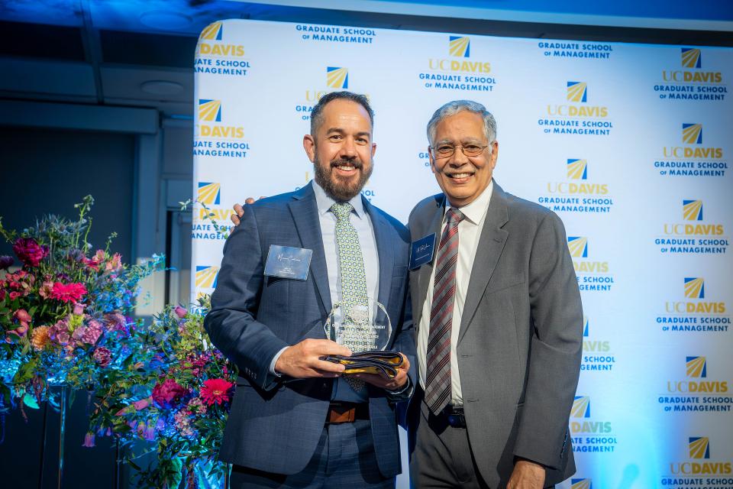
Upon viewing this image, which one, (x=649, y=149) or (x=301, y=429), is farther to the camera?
(x=649, y=149)

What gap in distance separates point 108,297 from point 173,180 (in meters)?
4.61

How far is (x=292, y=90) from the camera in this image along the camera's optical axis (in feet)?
12.9

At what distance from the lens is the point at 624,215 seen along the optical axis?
4.19 meters

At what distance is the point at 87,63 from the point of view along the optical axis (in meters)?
6.06

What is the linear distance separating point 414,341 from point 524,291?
0.41 m

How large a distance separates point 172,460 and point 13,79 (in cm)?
510

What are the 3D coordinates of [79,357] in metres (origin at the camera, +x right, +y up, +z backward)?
(-1.30, -0.51, -2.99)

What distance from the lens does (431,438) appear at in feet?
7.38

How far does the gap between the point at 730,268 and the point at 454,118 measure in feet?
9.35

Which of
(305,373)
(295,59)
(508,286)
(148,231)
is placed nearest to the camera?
(305,373)

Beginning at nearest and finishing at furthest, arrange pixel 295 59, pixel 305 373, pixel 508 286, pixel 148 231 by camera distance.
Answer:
pixel 305 373 < pixel 508 286 < pixel 295 59 < pixel 148 231

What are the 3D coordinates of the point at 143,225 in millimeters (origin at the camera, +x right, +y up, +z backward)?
(-2423, 204, -7180)

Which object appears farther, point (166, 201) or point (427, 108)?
point (166, 201)

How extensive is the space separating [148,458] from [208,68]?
3.96m

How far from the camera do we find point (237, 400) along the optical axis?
207 centimetres

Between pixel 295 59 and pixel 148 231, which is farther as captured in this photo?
pixel 148 231

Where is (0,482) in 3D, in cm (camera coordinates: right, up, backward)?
(-353, -229, -636)

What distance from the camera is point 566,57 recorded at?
425cm

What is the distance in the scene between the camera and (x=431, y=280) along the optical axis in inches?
93.0

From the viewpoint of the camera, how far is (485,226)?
232 cm

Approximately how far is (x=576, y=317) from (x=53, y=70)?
5776 millimetres

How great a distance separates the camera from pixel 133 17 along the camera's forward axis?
16.3 feet
